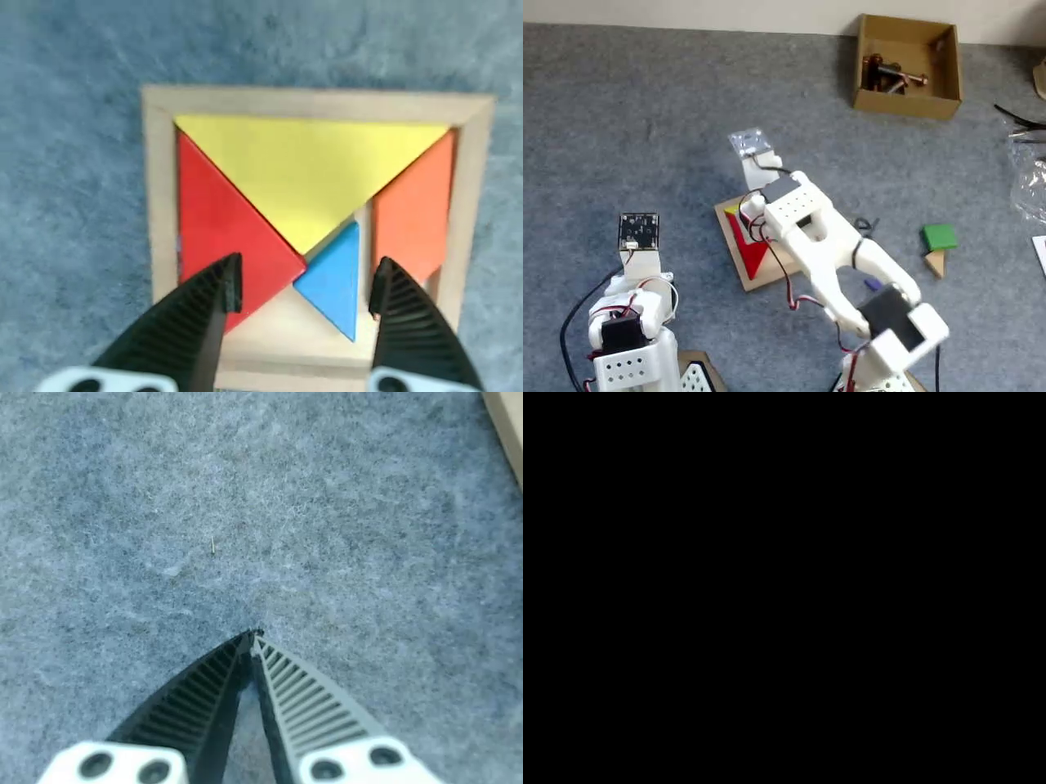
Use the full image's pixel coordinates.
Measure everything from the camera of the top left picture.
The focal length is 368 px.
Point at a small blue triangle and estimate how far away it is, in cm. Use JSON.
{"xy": [335, 281], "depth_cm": 14.0}
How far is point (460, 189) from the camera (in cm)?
13.2
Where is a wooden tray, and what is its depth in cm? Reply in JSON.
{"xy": [310, 99], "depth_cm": 12.8}
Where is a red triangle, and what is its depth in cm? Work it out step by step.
Pixel: (221, 236)
Edge pixels: (178, 261), (245, 197)
Size in the image = sqrt((245 - 178)^2 + (261 - 197)^2) = 93 px
Actual size: about 3.7 cm
Distance = focal length * actual size / size in the image = 368 * 3.7 / 93 = 14.6 cm
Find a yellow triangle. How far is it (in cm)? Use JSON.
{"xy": [306, 167], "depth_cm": 13.2}
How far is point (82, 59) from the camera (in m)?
0.139
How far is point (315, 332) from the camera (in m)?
0.152
